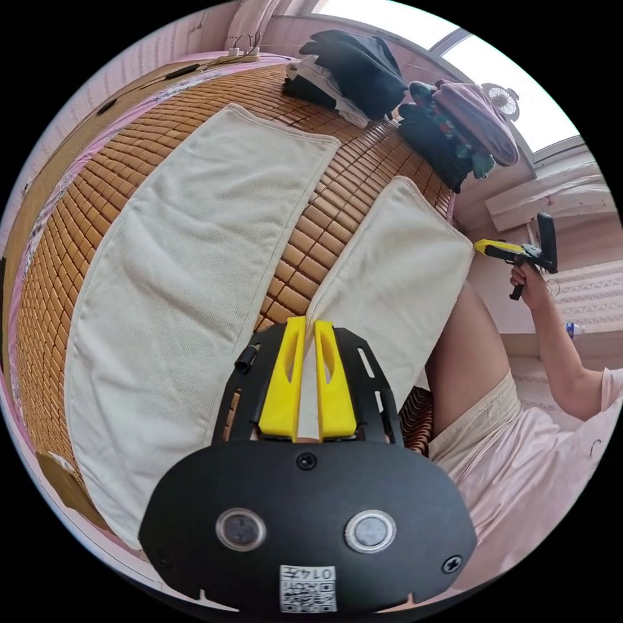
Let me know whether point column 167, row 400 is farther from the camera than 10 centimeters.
yep

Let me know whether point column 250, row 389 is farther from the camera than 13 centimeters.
nope

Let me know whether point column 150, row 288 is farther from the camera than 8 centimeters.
yep

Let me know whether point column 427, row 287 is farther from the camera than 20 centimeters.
yep

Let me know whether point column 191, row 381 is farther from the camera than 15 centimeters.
yep

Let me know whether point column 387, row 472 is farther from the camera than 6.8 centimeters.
nope

